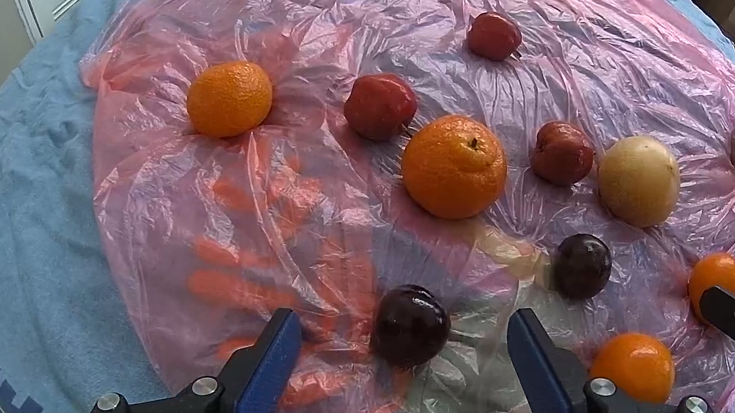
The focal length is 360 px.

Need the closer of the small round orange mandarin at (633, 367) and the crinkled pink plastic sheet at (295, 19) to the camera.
the small round orange mandarin
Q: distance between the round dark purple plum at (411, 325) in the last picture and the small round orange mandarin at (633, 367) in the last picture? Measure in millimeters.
87 mm
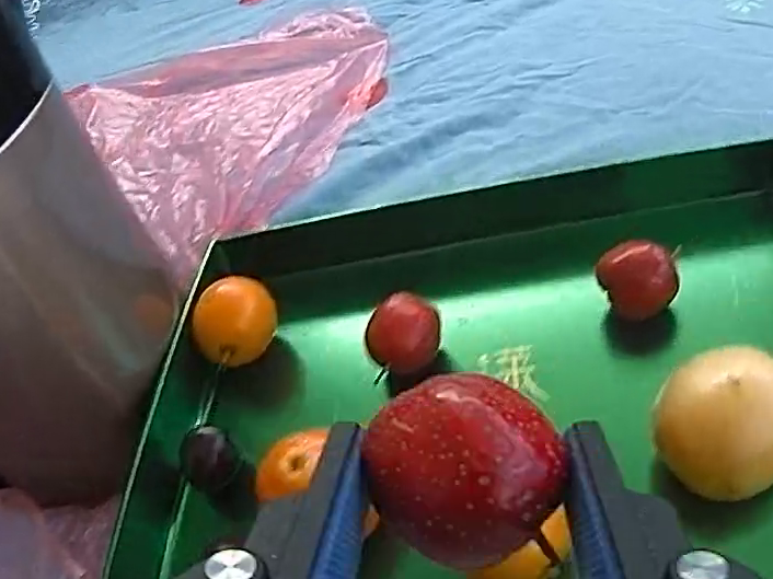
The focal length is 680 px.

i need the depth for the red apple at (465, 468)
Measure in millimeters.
102 mm
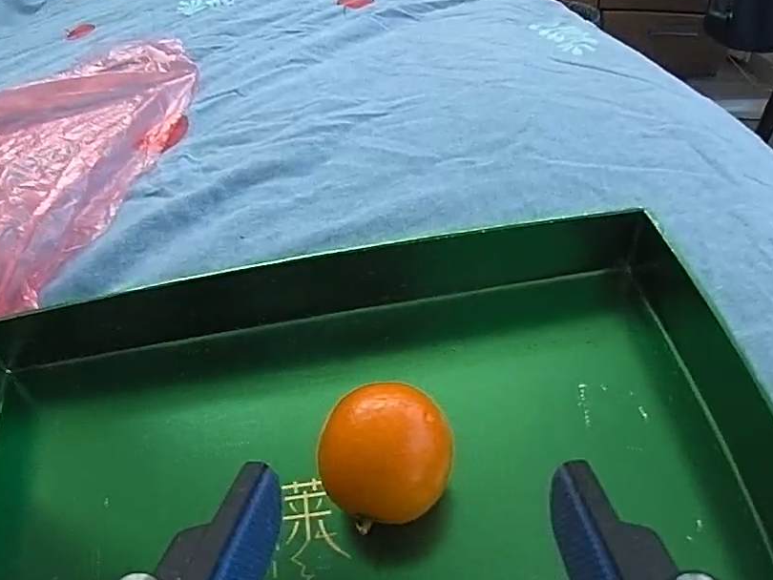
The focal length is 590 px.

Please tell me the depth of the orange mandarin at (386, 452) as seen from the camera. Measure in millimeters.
158 mm
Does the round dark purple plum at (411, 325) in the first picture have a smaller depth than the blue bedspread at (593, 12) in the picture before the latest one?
yes
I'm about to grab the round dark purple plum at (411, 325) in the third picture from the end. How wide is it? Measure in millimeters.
25 mm
